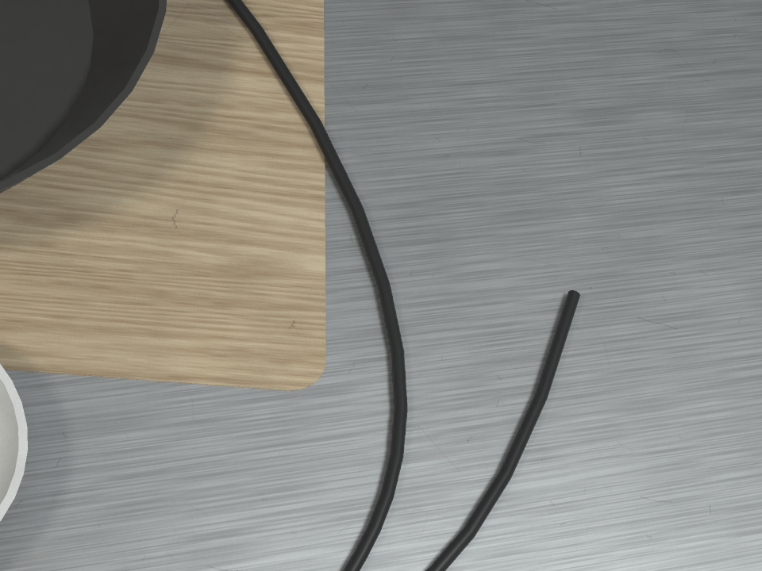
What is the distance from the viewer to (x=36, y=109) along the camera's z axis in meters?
0.640

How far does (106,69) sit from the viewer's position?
0.639m

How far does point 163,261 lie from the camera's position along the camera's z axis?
0.621 m

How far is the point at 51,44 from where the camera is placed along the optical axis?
2.158 ft

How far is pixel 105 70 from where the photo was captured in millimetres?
639

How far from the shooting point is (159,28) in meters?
0.621

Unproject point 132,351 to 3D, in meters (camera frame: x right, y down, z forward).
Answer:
(-0.092, 0.025, 0.598)

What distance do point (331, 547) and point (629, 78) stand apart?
0.268 metres

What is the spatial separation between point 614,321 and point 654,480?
2.74 inches

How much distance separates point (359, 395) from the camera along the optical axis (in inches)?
23.96

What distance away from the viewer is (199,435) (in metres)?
0.586

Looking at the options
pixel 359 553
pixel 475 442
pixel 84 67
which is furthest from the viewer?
pixel 84 67

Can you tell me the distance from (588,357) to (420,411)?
75 mm

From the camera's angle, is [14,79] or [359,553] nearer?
[359,553]

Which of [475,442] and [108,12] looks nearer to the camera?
[475,442]

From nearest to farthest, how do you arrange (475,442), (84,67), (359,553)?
(359,553) → (475,442) → (84,67)

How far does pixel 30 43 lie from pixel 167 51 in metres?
0.056

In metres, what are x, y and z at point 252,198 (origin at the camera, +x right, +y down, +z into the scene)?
(-0.051, -0.035, 0.644)

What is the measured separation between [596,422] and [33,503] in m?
0.215

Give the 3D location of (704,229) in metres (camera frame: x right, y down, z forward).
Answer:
(0.137, -0.024, 0.684)

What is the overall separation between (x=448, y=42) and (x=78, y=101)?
0.167 m

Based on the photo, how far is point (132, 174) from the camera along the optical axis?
0.638 metres
